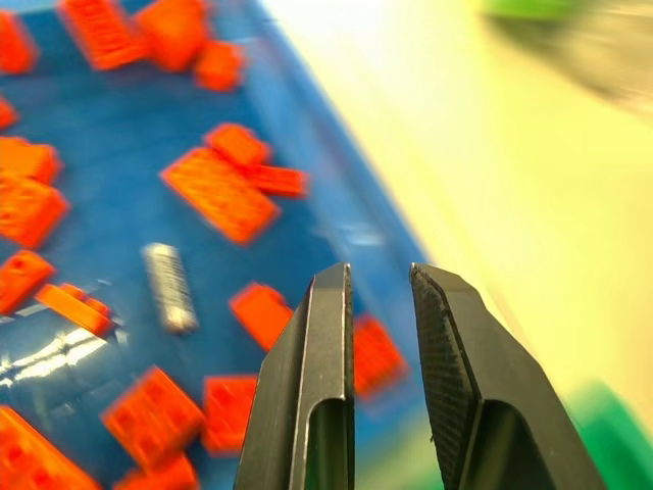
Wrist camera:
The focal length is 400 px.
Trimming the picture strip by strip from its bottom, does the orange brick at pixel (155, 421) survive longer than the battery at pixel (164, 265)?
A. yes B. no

B.

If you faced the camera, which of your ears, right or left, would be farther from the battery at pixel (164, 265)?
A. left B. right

A.

